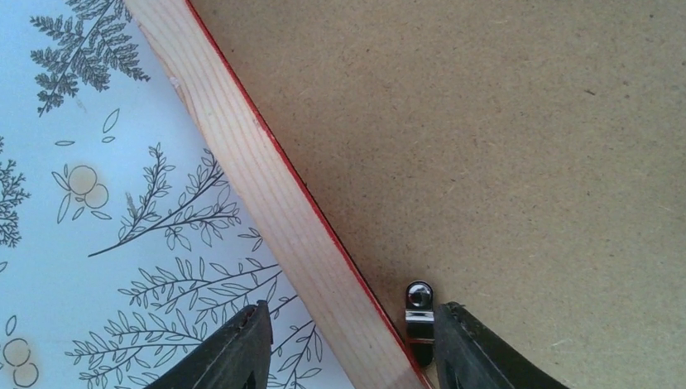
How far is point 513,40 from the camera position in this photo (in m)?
0.102

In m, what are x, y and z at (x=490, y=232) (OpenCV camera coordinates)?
(0.042, 0.011, 0.101)

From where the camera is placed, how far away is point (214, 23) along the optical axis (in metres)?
0.112

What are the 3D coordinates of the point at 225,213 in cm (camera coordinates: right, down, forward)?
(-3.8, 0.6, 11.5)

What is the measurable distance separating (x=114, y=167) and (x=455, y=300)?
116mm

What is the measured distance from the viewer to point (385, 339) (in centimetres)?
8.7

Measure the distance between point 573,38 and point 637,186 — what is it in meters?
0.045

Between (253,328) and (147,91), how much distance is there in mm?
88

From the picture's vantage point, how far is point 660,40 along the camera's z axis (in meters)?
0.097

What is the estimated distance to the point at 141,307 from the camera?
11.6cm

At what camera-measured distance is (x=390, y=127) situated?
105 mm

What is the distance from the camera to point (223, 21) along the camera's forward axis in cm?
11.2

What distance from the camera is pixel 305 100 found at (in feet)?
0.354

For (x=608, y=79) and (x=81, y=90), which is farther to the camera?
(x=81, y=90)

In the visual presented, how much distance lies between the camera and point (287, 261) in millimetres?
90

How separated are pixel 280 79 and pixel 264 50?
1.1 cm

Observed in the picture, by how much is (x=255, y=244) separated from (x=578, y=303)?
0.096 meters

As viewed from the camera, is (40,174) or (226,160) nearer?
(226,160)

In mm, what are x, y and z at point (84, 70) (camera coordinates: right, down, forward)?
(-88, -42, 120)

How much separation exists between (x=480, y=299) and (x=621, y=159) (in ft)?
0.181
